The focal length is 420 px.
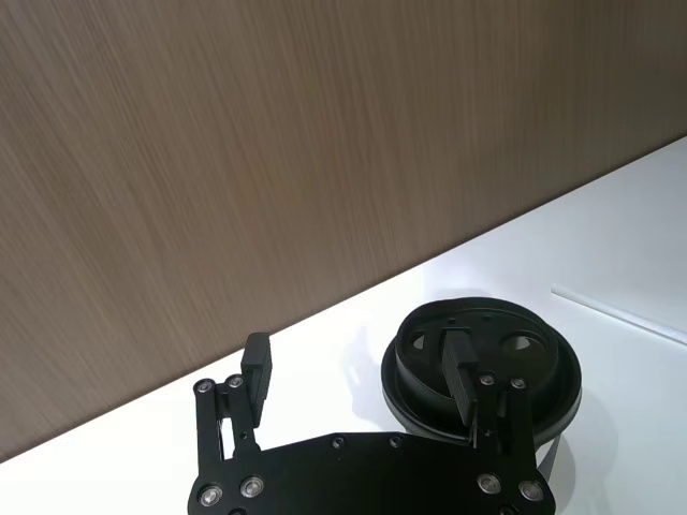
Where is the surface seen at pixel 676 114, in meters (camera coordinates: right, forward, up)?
(0.459, 0.574, 0.200)

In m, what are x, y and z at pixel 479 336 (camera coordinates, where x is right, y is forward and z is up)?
(0.064, 0.197, -0.036)

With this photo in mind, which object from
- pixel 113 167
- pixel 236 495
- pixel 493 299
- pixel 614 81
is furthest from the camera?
pixel 614 81

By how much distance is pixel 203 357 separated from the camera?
39.9 cm

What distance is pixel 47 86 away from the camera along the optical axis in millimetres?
274

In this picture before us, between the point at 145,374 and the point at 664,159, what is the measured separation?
2.202 ft

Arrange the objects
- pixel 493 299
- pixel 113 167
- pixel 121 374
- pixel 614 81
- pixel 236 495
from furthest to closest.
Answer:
pixel 614 81
pixel 121 374
pixel 113 167
pixel 493 299
pixel 236 495

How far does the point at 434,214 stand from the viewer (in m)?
0.456

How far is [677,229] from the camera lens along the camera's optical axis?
0.413 meters

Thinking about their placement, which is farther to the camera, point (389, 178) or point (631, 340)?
point (389, 178)

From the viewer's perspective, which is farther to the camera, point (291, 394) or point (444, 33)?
point (444, 33)

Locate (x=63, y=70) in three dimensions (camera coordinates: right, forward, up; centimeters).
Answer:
(-18.3, 27.5, 12.5)

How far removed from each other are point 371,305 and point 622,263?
23.6cm

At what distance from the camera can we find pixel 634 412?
25.9 cm

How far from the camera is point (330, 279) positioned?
42.9 cm

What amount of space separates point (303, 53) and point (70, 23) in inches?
6.25

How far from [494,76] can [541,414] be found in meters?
0.364

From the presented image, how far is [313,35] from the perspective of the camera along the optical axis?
334mm

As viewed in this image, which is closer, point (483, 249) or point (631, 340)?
point (631, 340)

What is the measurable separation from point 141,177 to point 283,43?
15.1cm

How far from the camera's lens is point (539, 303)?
14.40 inches

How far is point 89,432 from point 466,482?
36.5 centimetres

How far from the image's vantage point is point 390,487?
0.108 metres
